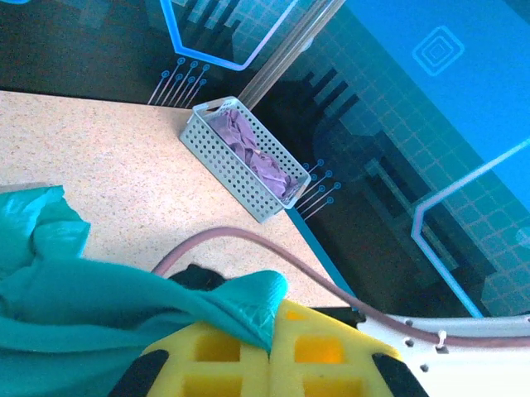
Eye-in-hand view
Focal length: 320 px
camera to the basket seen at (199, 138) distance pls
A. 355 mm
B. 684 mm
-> B
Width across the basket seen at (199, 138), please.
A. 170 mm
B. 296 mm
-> B
